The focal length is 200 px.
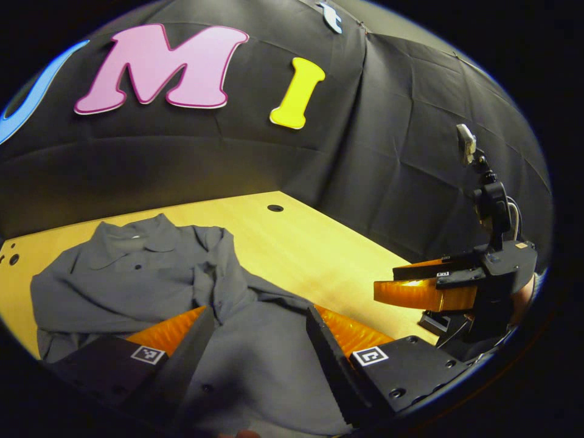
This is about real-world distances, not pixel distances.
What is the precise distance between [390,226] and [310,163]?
0.427m

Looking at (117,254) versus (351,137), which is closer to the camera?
(117,254)

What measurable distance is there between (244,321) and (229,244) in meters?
0.192

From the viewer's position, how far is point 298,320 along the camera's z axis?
25.1cm

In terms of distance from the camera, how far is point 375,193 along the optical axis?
684 millimetres

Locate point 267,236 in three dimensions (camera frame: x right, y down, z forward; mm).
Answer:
(-58, 50, 469)

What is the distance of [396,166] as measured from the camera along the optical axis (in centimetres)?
61.0

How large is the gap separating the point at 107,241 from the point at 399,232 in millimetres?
965

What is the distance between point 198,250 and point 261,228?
0.639ft

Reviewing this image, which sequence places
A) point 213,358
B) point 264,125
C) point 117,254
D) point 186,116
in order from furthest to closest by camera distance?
1. point 264,125
2. point 186,116
3. point 117,254
4. point 213,358

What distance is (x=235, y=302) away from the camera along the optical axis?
24.4cm

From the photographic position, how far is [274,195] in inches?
27.89

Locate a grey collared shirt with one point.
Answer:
(135, 280)

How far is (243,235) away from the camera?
44.7 cm

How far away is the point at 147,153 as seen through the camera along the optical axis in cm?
33.6

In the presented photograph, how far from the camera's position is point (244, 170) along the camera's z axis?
572 millimetres

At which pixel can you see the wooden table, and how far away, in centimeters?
(335,256), 46.3 centimeters

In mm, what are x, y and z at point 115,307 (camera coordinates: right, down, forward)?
(-236, 142, 157)

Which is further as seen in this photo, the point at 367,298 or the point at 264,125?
the point at 264,125
